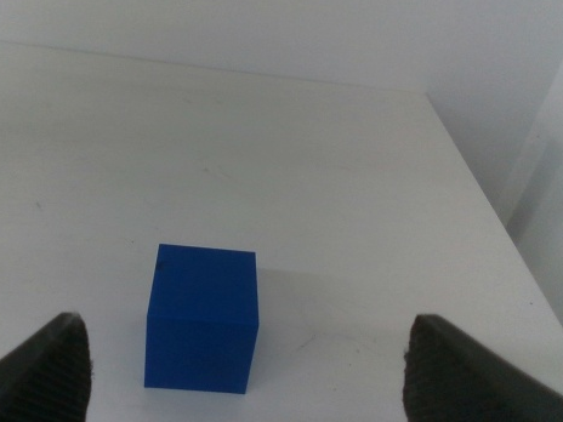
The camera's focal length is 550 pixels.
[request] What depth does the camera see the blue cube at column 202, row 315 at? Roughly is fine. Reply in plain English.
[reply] Seen from the camera, the blue cube at column 202, row 315 lies at a depth of 24 cm.
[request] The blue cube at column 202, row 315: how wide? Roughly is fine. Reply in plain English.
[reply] The breadth of the blue cube at column 202, row 315 is about 5 cm.
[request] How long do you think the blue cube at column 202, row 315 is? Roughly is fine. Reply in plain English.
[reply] The object referred to as the blue cube at column 202, row 315 is roughly 7 cm long.
